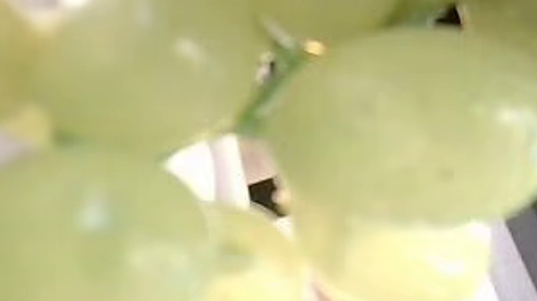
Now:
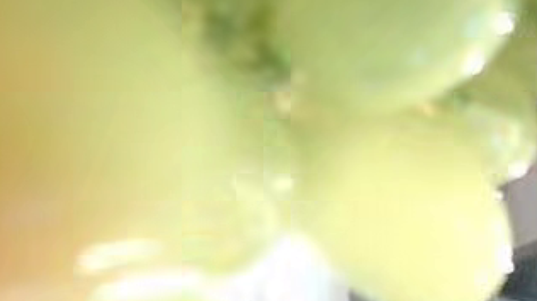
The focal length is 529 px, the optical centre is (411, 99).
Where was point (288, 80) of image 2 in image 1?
moved
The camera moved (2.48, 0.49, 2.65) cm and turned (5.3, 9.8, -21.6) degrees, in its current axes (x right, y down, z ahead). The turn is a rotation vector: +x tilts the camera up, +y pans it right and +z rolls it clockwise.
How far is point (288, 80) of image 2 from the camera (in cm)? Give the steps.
Same point in image 1: it moved, so can't triangulate
Depth ~ 8.4 cm
